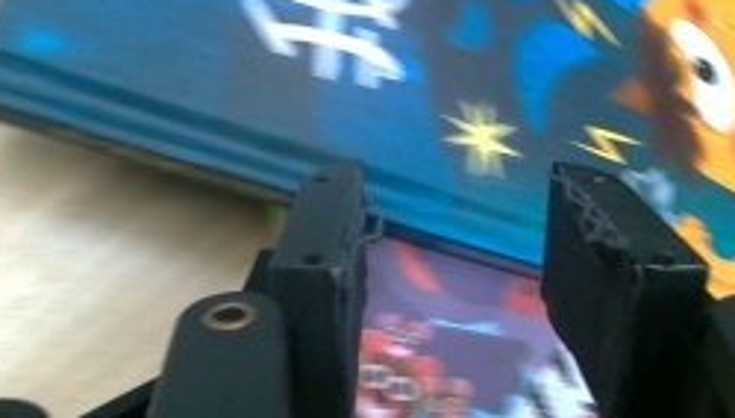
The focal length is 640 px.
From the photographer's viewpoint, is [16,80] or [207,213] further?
[207,213]

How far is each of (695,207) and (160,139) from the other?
0.429 ft

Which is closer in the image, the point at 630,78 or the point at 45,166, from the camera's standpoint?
the point at 45,166

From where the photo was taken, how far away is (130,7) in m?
0.12

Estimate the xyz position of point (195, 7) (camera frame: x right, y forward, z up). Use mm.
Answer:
(-33, 125, 39)

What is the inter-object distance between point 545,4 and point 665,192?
0.06m

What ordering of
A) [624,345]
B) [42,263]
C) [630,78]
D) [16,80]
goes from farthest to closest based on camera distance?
[630,78]
[42,263]
[16,80]
[624,345]

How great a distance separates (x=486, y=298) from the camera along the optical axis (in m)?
0.14

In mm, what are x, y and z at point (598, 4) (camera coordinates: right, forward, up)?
(64, 174, 57)

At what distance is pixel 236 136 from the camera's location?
0.12 metres

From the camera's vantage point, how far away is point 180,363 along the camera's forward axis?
0.214ft

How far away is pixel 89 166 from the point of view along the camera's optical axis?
0.468 feet

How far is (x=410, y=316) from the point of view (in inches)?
5.23

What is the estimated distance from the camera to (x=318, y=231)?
0.08m

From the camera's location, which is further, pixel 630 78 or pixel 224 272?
pixel 630 78

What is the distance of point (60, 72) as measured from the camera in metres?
0.11

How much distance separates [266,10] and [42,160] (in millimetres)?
58

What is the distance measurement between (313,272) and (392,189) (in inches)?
2.18

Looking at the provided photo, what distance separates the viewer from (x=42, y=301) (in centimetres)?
13.1

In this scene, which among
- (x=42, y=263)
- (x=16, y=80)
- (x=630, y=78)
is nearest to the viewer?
(x=16, y=80)

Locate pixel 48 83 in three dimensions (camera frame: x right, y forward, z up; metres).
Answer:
(-0.054, 0.110, 0.021)

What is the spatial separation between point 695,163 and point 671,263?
108 mm
